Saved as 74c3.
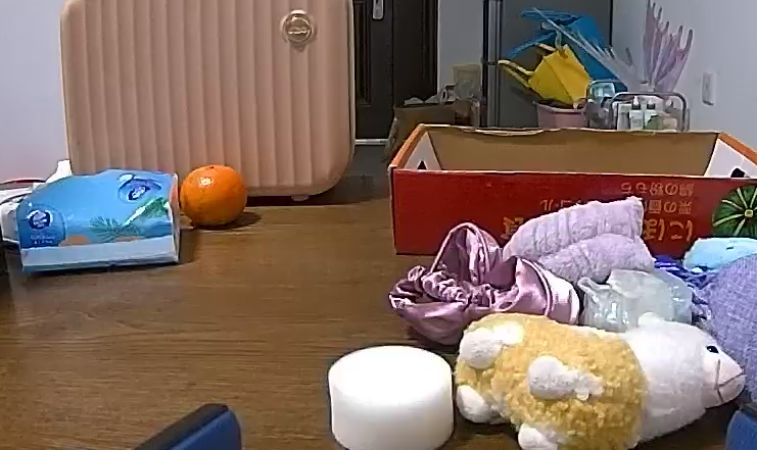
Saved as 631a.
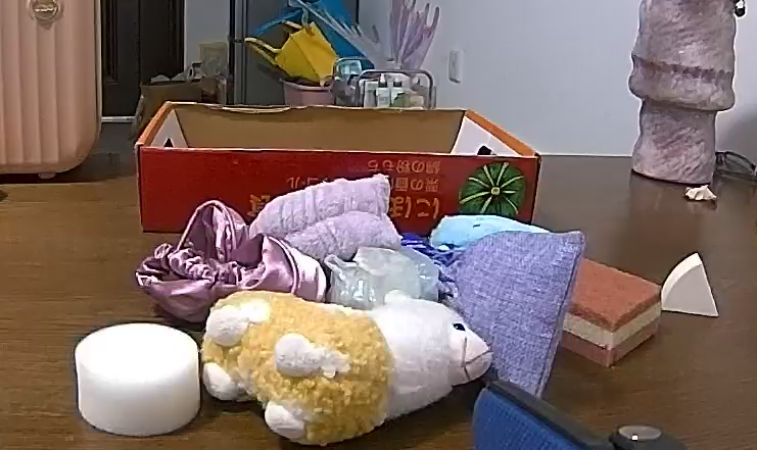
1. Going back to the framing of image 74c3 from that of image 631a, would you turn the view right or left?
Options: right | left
left
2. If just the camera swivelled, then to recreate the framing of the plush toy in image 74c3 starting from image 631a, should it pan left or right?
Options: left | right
left
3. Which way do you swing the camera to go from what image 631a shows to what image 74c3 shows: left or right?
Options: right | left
left
